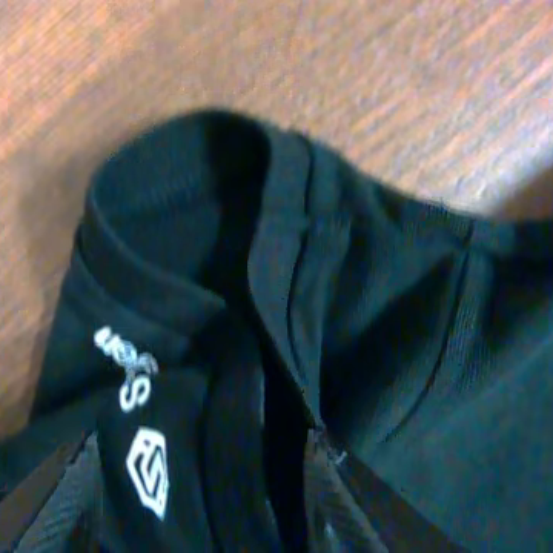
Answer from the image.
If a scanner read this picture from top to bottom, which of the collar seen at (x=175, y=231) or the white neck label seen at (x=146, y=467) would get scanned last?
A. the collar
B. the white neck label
B
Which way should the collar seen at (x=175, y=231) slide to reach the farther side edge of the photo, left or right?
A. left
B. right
B
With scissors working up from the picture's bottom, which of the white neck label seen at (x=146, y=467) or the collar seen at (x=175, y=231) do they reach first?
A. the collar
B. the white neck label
B
